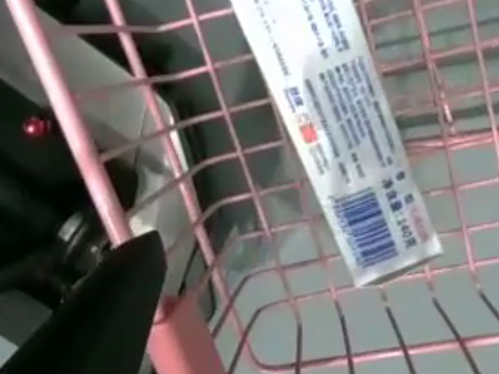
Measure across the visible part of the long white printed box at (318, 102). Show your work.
True size ~ 4.1 cm
Edge pixels: (283, 118), (380, 76)
Size in the image = sqrt((380 - 283)**2 + (118 - 76)**2) = 106 px
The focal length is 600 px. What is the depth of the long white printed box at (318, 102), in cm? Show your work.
Depth = focal length * true size / size in the image = 600 * 4.1 / 106 = 23.2 cm
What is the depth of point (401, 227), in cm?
25.0
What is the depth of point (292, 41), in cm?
22.6
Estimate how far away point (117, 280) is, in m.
0.110
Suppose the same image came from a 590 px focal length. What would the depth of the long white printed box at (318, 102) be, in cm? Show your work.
Depth = focal length * true size / size in the image = 590 * 4.1 / 106 = 22.8 cm
